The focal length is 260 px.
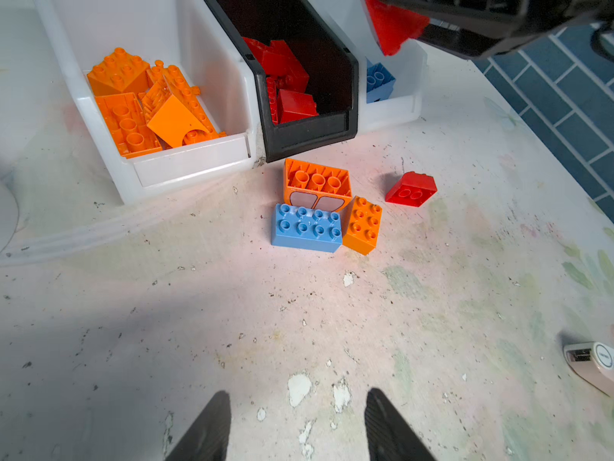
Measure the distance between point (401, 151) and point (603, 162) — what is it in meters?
0.45

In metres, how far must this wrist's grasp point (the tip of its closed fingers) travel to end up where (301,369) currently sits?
0.12

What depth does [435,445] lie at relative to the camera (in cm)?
20.4

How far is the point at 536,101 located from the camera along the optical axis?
1.878 ft

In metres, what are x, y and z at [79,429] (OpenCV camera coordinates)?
(-0.135, 0.110, 0.141)

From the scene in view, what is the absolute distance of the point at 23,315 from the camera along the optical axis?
15.7 centimetres

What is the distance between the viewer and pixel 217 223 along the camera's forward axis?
9.07 inches

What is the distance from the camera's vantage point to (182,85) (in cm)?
26.0

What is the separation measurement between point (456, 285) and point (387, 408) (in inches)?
10.00

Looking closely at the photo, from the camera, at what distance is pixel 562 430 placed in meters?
0.25

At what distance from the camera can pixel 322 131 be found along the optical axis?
278mm

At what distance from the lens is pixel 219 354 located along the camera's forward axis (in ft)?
0.60

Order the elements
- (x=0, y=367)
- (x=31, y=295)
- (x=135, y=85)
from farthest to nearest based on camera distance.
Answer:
(x=135, y=85), (x=31, y=295), (x=0, y=367)

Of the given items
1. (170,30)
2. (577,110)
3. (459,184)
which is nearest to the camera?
(170,30)

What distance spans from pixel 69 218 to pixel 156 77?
15.0 cm

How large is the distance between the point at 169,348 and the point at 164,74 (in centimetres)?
22.2

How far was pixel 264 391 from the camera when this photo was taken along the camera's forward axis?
0.596 feet

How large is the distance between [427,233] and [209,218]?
246 millimetres

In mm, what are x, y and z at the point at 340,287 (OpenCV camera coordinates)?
(31, 51, 241)

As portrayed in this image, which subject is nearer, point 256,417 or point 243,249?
point 256,417

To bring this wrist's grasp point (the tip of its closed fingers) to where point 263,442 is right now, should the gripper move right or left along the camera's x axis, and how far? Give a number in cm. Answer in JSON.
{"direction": "left", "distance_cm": 2.6}

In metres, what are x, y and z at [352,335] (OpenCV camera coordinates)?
(0.039, 0.087, 0.223)

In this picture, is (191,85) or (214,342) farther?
(191,85)

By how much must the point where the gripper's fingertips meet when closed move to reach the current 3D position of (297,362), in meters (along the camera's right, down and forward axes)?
(-0.004, 0.041, 0.106)

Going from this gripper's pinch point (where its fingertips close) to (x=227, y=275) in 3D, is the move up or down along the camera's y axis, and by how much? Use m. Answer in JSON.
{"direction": "up", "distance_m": 0.020}

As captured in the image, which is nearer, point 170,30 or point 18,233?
point 18,233

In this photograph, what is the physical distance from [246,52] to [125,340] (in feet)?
0.74
